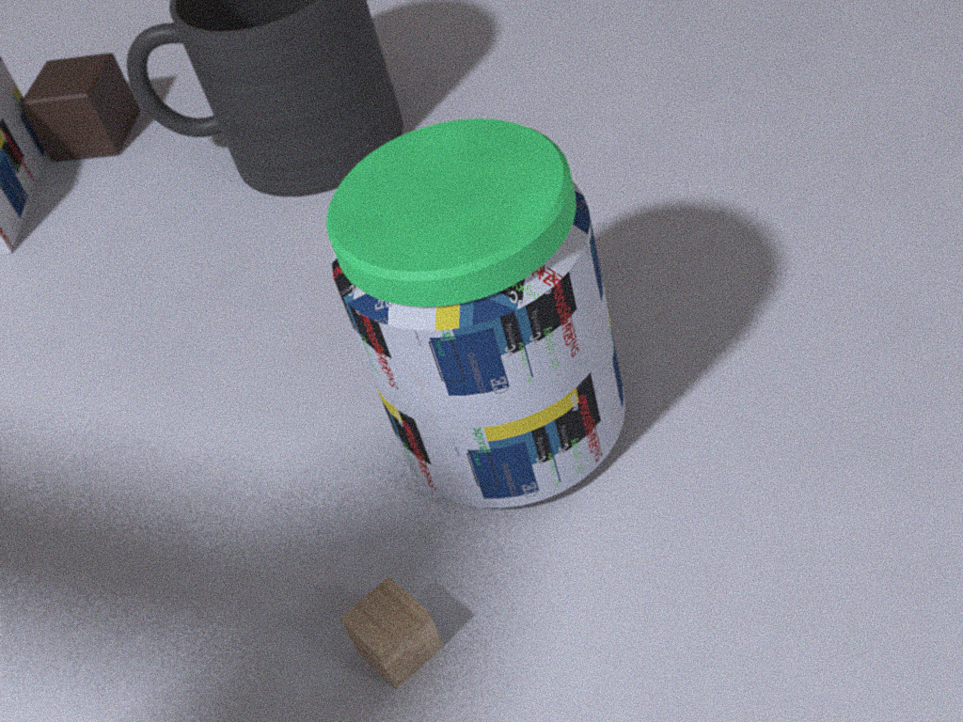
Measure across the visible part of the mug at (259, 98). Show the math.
Physical size: about 13.0 cm
Opposite edges: (137, 98), (396, 98)
Size in the image = 396 - 137 = 259 px
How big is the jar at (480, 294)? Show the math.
Physical size: about 13.8 cm
Opposite edges: (417, 130), (558, 493)
Size in the image = sqrt((558 - 417)^2 + (493 - 130)^2) = 389 px
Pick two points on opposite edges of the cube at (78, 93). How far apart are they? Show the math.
Physical size: about 5.5 cm
Opposite edges: (74, 58), (86, 157)
Size in the image = sqrt((86 - 74)^2 + (157 - 58)^2) = 100 px
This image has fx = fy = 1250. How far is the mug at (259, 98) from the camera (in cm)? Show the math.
Depth = focal length * physical size / size in the image = 1250 * 13.0 / 259 = 62.7 cm
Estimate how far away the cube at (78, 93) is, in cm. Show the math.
Depth = focal length * physical size / size in the image = 1250 * 5.5 / 100 = 68.8 cm
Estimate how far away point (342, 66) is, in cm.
58.9
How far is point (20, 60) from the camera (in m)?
0.792
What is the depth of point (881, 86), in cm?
59.0
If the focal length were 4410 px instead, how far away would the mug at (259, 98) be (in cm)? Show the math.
Depth = focal length * physical size / size in the image = 4410 * 13.0 / 259 = 221.4 cm
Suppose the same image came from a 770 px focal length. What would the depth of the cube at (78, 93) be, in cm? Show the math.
Depth = focal length * physical size / size in the image = 770 * 5.5 / 100 = 42.4 cm
